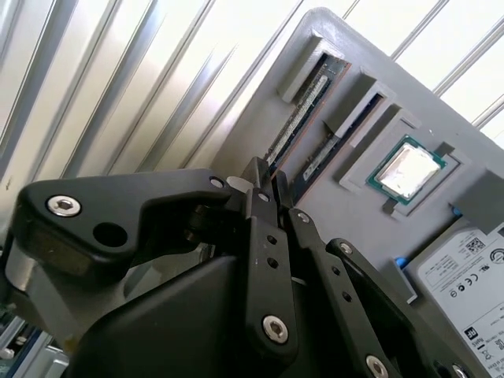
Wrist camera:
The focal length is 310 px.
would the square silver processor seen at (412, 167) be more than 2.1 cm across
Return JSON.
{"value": true}
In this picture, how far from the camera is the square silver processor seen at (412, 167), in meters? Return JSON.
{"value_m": 0.194}
